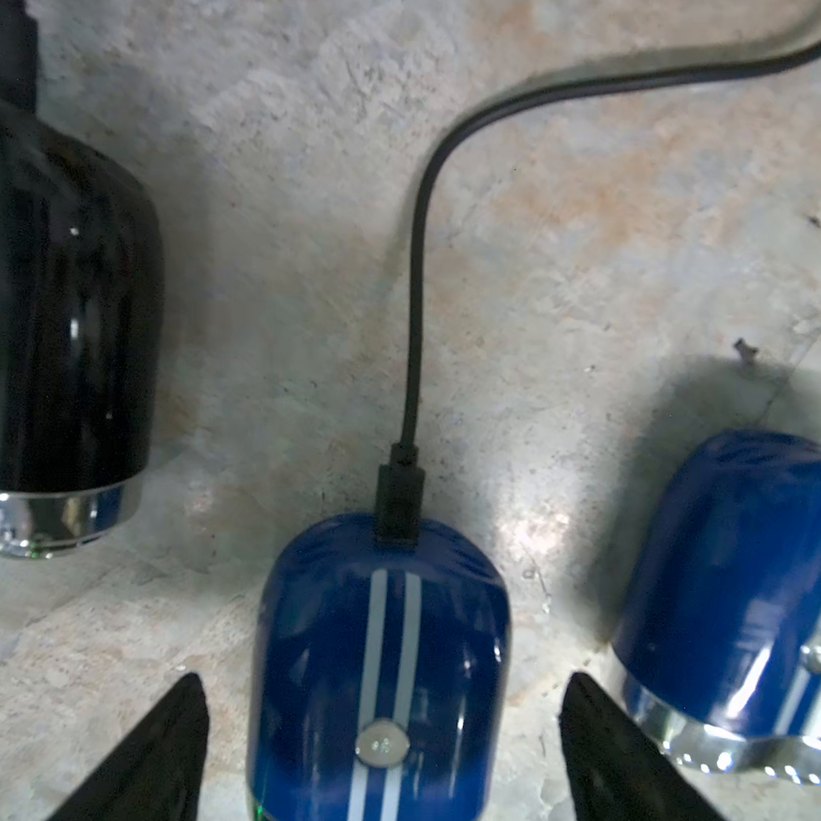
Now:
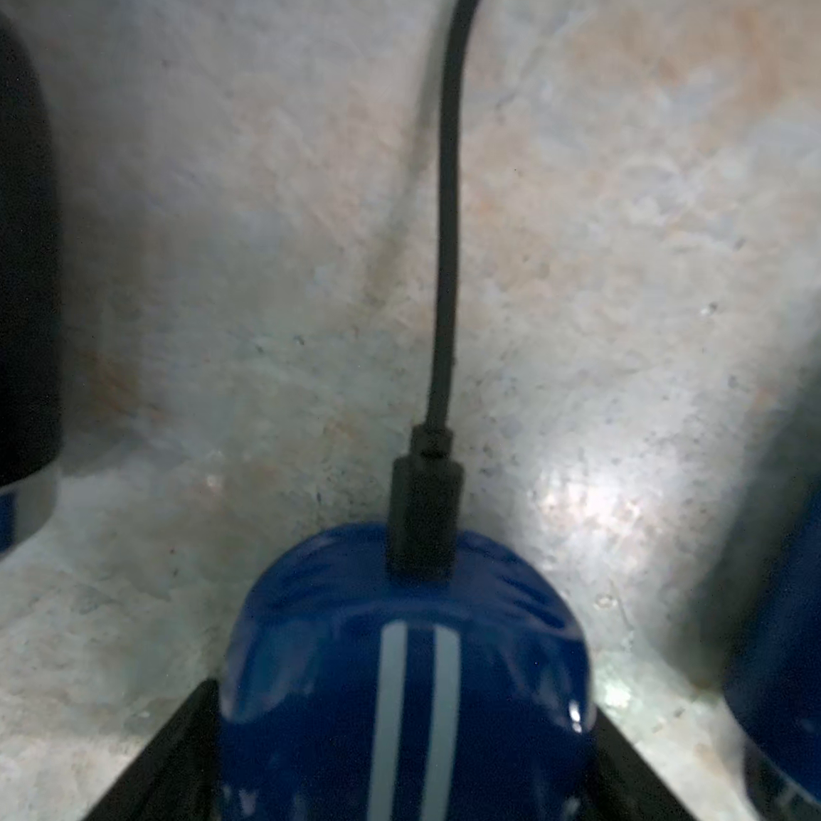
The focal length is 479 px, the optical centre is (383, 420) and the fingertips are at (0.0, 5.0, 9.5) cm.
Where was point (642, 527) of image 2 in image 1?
[553, 519]
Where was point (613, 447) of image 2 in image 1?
[530, 462]
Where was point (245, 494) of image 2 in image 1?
[270, 493]
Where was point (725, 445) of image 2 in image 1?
[606, 461]
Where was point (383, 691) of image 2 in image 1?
[371, 616]
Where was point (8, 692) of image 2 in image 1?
[74, 650]
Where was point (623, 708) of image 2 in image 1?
[546, 658]
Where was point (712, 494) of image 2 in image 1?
[600, 495]
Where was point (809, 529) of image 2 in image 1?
[659, 516]
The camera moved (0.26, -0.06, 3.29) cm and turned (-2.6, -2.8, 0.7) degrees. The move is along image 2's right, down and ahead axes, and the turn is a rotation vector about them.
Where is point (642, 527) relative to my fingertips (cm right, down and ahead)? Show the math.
In image 1: (553, 519)
Lens distortion: small
With the camera's turn undone = (553, 519) rotated by (2.6, 2.8, -0.7) degrees = (579, 496)
Shift in x = 579 − 642 = -63 px
Pixels from centre = 579 − 383 = 196 px
Depth = (focal length × move right − pixels from centre × move ahead) ÷ shift = (479 × 0.26 − 196 × 3.29) ÷ (-63) = (124.54 − 644.84) ÷ (-63) = -520.3 ÷ (-63) = 8.3 cm
Right of the camera = (x − centre x) × depth ÷ focal length = (642 − 383) × 8.3 ÷ 479 = 4.5 cm
Down from the camera = (y − centre y) × depth ÷ focal length = (527 − 420) × 8.3 ÷ 479 = 1.9 cm
From the fingertips = (right, down, depth) − fingertips = (4.5, 1.9, 8.3) − (0.0, 5.0, 9.5) = (4.5, -3.1, -1.2) cm
Between the fingers? no
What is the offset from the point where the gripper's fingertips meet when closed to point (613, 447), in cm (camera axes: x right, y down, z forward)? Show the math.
In image 1: (530, 462)
Lens distortion: small
With the camera's turn undone = (530, 462) rotated by (2.6, 2.8, -0.7) degrees = (556, 439)
Shift in x = 556 − 613 = -57 px
Pixels from centre = 556 − 383 = 173 px
Depth = (focal length × move right − pixels from centre × move ahead) ÷ shift = (479 × 0.26 − 173 × 3.29) ÷ (-57) = (124.54 − 569.17) ÷ (-57) = -444.63 ÷ (-57) = 7.8 cm
Right of the camera = (x − centre x) × depth ÷ focal length = (613 − 383) × 7.8 ÷ 479 = 3.7 cm
Down from the camera = (y − centre y) × depth ÷ focal length = (447 − 420) × 7.8 ÷ 479 = 0.4 cm
From the fingertips = (right, down, depth) − fingertips = (3.7, 0.4, 7.8) − (0.0, 5.0, 9.5) = (3.7, -4.6, -1.7) cm
Between the fingers? no
